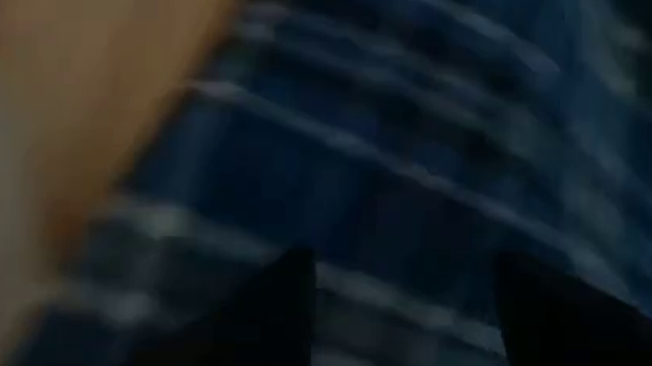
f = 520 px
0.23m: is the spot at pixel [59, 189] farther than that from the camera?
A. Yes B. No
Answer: B
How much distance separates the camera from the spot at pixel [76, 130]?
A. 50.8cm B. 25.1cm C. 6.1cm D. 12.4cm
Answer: D
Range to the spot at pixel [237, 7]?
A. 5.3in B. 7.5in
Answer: A
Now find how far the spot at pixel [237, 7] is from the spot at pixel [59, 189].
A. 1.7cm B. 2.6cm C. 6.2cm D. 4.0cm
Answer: C
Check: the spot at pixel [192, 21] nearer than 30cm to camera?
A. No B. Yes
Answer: B
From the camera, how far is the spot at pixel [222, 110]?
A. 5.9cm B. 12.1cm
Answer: B
